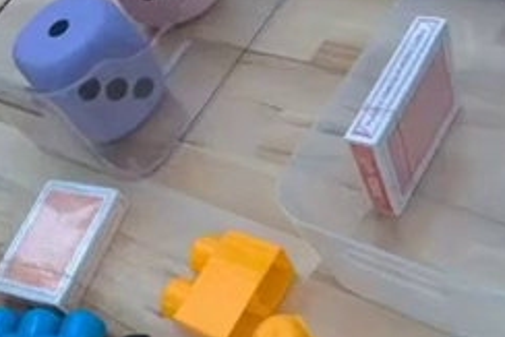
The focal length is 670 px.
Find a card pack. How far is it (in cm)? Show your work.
Position in the image: (402, 112)
Edges: (364, 188), (449, 36)
Span in the image = √((449 − 364)² + (188 − 36)²) = 174 px
Real span ≈ 9.7 cm
Distance from the camera = focal length × real span / span in the image = 670 × 9.7 / 174 = 37.4 cm
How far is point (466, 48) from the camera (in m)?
0.443
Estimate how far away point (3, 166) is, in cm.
55.0
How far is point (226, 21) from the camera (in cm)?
54.0
